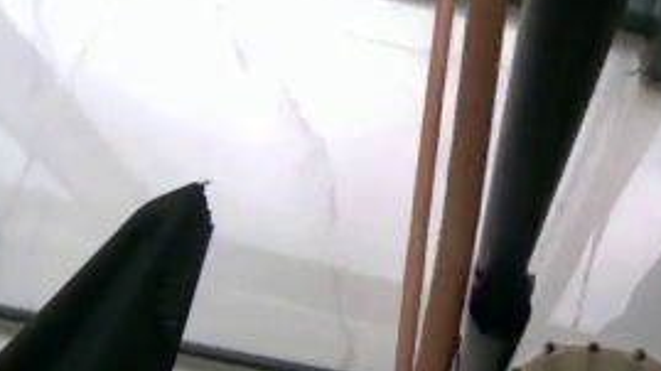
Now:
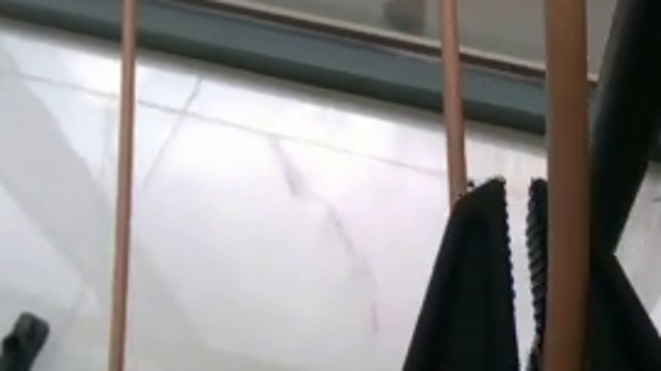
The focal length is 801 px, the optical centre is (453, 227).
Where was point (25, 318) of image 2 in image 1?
out of view
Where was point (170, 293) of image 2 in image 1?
[115, 178]
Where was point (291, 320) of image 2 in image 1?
[244, 205]
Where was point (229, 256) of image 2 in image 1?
[177, 138]
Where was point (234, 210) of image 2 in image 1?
[181, 87]
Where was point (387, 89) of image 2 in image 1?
out of view
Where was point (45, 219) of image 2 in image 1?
out of view
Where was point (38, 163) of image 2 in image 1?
out of view
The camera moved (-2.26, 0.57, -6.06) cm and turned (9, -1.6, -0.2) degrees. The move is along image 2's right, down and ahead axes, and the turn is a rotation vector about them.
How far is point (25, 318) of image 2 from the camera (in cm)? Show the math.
Match in image 1: out of view, so can't triangulate
Depth ≈ 115.6 cm
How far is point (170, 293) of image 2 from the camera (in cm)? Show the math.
Match in image 1: (115, 178)
Lens distortion: small
Without the rotation = (115, 178) rotated by (-9, 1.6, 0.2) degrees = (140, 303)
Disparity in x = 140 - 170 = -30 px
Pixels from centre = 140 - 453 = -313 px
Depth = (focal length · move right - pixels from centre · move ahead) / disparity = (801 · (-2.26) - (-313) · (-6.06)) / (-30) = (-1810.26 - 1896.78) / (-30) = -3707.04 / (-30) = 123.6 cm
